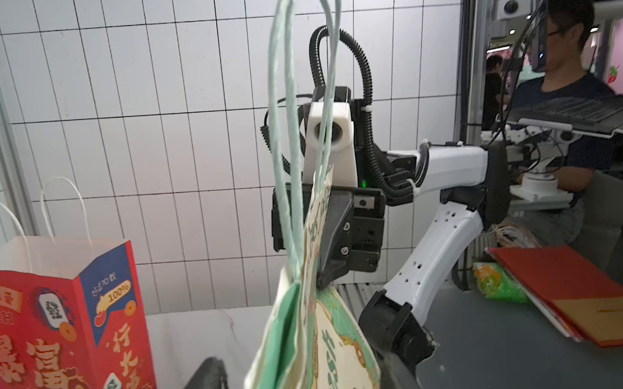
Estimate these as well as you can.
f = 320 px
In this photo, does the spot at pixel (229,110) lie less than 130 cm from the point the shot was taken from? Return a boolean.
true

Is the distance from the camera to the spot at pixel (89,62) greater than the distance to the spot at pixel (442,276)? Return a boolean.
true

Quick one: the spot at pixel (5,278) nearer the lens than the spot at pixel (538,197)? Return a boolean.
true

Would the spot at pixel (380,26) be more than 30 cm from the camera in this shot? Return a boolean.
true

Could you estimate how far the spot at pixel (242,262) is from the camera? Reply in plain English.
By my estimate, the spot at pixel (242,262) is 77.4 cm from the camera.

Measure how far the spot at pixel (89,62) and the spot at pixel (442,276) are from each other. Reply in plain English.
From the spot at pixel (89,62) to the spot at pixel (442,276) it is 75.9 cm.

